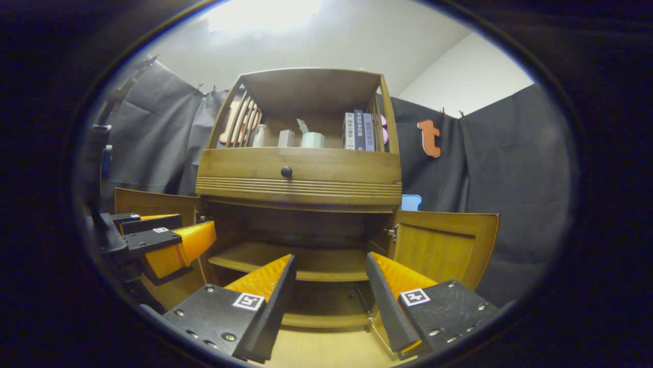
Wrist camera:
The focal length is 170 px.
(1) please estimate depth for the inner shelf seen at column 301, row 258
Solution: 54.4 centimetres.
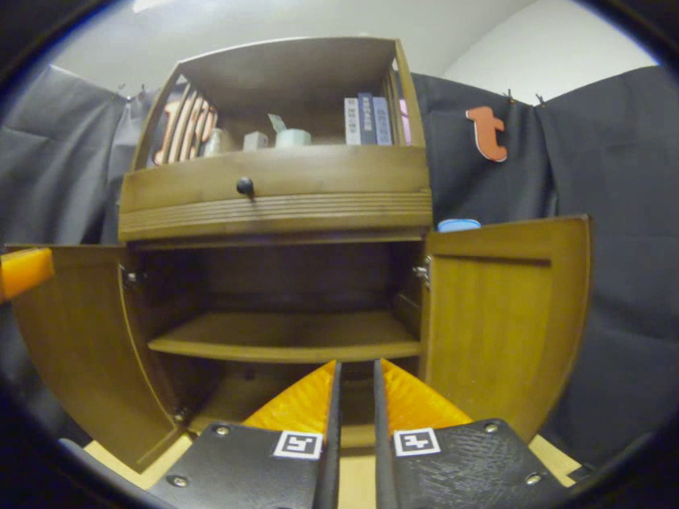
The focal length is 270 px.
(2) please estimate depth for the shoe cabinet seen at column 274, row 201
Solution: 34.3 centimetres.
